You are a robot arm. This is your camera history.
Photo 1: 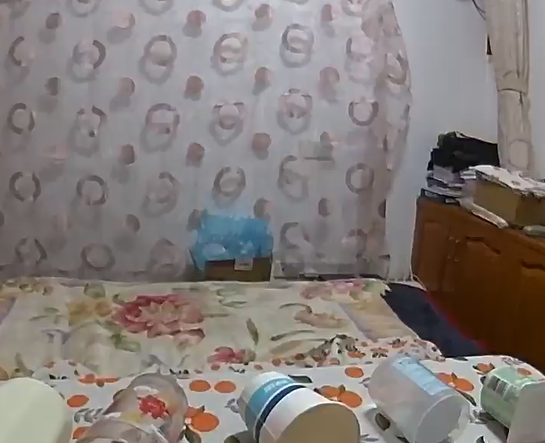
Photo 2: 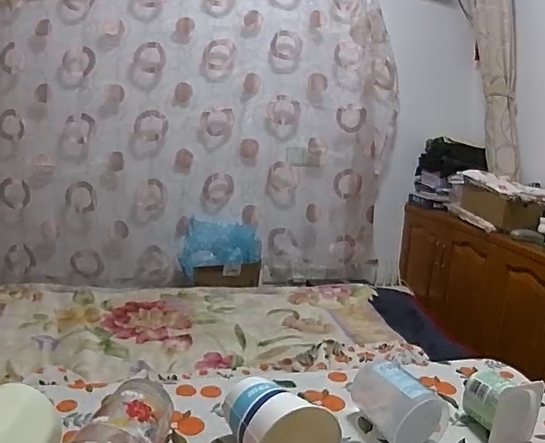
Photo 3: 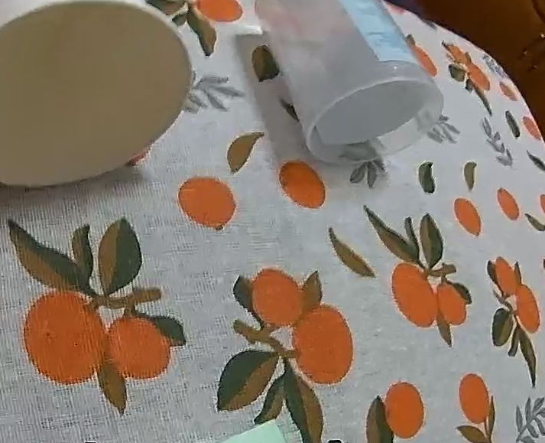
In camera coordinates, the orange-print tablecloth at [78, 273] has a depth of 0.13 m.
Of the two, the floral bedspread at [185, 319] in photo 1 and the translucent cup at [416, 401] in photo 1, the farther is the floral bedspread.
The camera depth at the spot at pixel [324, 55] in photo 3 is 0.17 m.
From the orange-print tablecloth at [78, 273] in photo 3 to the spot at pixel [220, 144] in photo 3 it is 0.08 m.
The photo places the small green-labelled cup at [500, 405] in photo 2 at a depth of 0.36 m.
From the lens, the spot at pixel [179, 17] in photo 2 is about 2.05 m away.
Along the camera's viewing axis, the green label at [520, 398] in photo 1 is 0.35 m out.
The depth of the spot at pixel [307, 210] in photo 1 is 2.30 m.
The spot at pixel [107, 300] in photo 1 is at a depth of 1.35 m.
